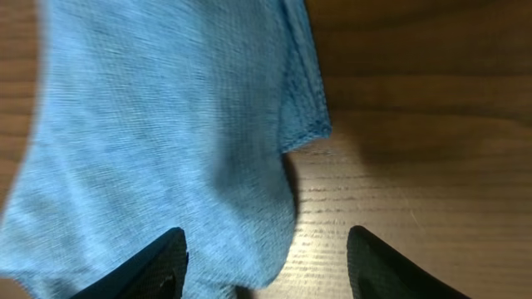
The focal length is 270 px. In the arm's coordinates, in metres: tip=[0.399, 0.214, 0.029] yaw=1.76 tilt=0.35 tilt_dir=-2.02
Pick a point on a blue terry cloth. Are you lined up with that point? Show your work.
Blue terry cloth: at (181, 87)
Where the gripper would land: (279, 217)
Error right in the picture ≈ -0.039 m
Error up in the picture ≈ 0.054 m
Picture right, in the arm's axes = (cos(yaw), sin(yaw)) = (cos(1.76), sin(1.76)) = (-0.188, 0.982)
Picture up, in the arm's axes = (-sin(yaw), cos(yaw)) = (-0.982, -0.188)
Move = error right * picture right + error up * picture up = -0.039 * (-0.188, 0.982) + 0.054 * (-0.982, -0.188) = (-0.046, -0.048) m
Goal = tip + move = (0.399, 0.214) + (-0.046, -0.048) = (0.353, 0.166) m
Length of the move = sqrt((-0.046)^2 + (-0.048)^2) = 0.066 m
Lined up (within 0.02 m)? 0.066 >= 0.02, so no
